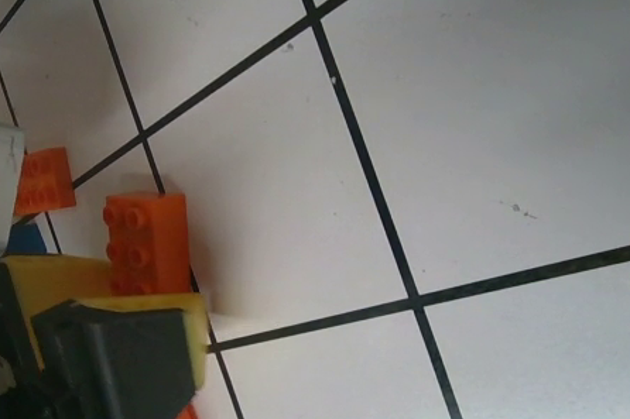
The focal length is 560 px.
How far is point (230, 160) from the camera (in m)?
0.220
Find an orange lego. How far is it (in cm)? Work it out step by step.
Location: (47, 186)
Endpoints: (35, 151), (46, 211)
Apparent size = √((46 − 35)² + (211 − 151)²) = 61 px
Real size ≈ 3.2 cm
Depth = focal length × real size / apparent size = 560 × 3.2 / 61 = 29.4 cm
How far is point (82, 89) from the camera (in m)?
0.271
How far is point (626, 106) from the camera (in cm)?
13.5
